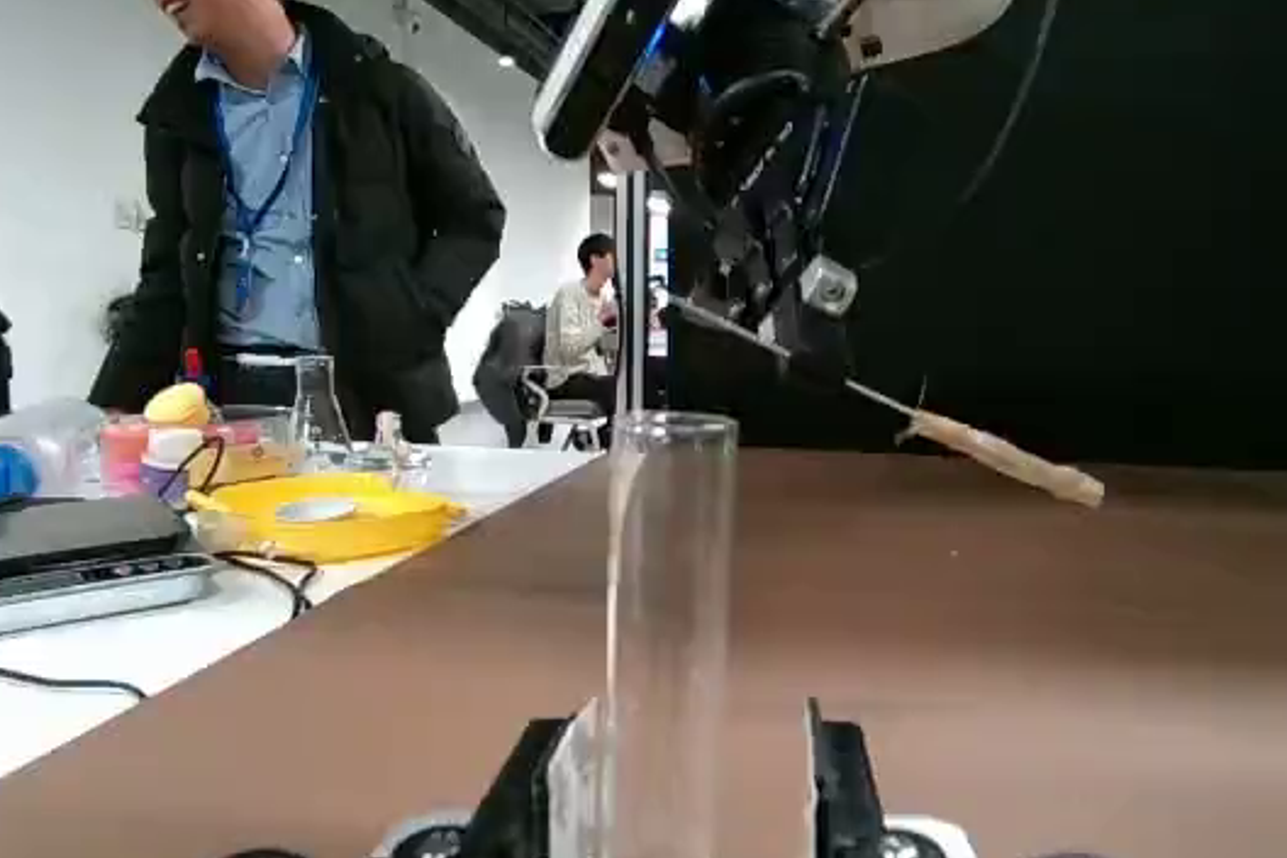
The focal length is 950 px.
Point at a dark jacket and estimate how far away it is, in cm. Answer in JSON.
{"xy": [410, 213], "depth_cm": 133.5}
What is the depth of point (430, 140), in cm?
133.5
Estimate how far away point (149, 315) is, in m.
1.278
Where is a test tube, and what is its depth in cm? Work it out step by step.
Pixel: (671, 503)
Endpoints: (605, 695), (722, 701)
Span in the image = √((722 - 605)² + (701 - 695)²) = 117 px
True span ≈ 1.9 cm
Distance from the camera = focal length × true span / span in the image = 950 × 1.9 / 117 = 15.4 cm
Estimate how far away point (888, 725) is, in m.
0.451
